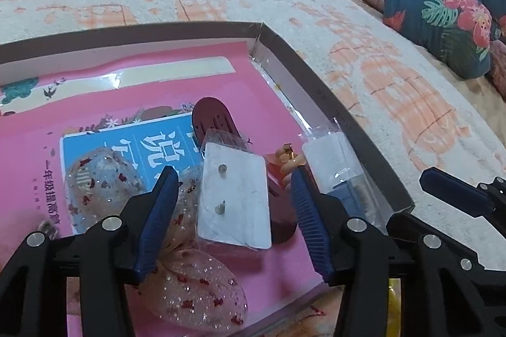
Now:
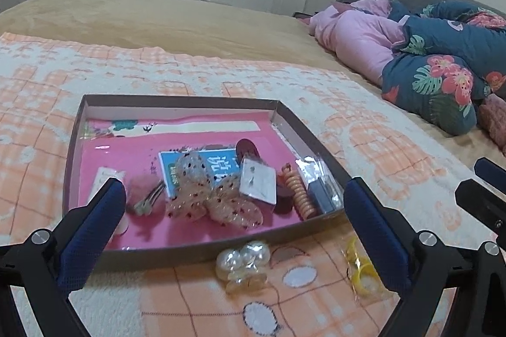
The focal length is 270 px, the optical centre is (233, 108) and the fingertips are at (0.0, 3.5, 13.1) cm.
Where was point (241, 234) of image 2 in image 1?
out of view
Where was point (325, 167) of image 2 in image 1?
[349, 149]
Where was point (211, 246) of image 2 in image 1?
out of view
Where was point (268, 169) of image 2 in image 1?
[252, 162]
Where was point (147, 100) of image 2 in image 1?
[59, 41]
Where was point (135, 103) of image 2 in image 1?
[39, 51]
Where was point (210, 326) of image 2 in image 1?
out of view
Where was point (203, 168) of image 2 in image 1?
[123, 183]
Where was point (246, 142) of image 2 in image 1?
[210, 104]
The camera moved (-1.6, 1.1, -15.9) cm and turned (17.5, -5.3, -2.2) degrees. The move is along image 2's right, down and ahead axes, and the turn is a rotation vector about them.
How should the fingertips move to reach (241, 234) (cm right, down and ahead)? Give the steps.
Same point in image 1: out of view, so can't triangulate
Depth ≈ 21.0 cm
Right of the camera ≈ 0.7 cm
Down from the camera ≈ 10.7 cm
Offset = (right, down, depth) − fingertips = (0.7, 10.7, 21.0) − (0.0, 3.5, 13.1) = (0.7, 7.2, 7.9) cm
Would the fingertips close on that exact spot? no
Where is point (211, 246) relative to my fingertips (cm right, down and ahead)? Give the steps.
Same point in image 1: out of view, so can't triangulate
Depth ≈ 19.0 cm
Right of the camera ≈ -1.7 cm
Down from the camera ≈ 10.8 cm
Offset = (right, down, depth) − fingertips = (-1.7, 10.8, 19.0) − (0.0, 3.5, 13.1) = (-1.7, 7.3, 5.9) cm
Would the fingertips close on that exact spot? no
